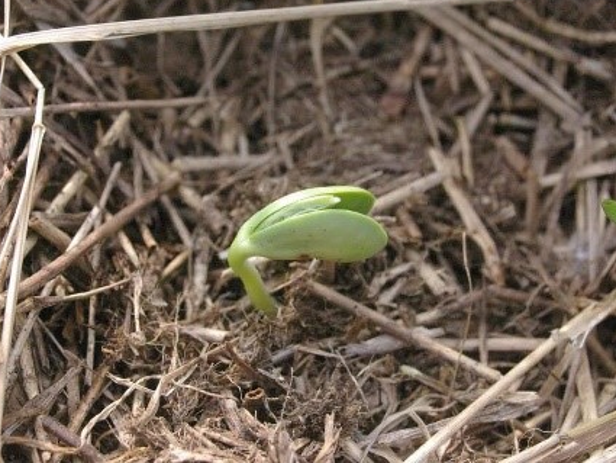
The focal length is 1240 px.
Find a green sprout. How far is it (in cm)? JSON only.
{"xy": [306, 234], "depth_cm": 26.7}
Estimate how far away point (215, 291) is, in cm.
30.0
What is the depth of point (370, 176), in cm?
31.7
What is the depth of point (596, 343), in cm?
29.3
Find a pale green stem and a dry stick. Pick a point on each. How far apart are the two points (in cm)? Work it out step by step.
Pale green stem: pixel (252, 283), depth ≈ 28.2 cm
Dry stick: pixel (403, 331), depth ≈ 28.7 cm
Difference across the image ≈ 3.7 cm
Depth difference = 28.7 - 28.2 = 0.5 cm
Total distance = sqrt(difference across the image^2 + depth difference^2) = sqrt(3.7^2 + 0.5^2) = 3.7 cm
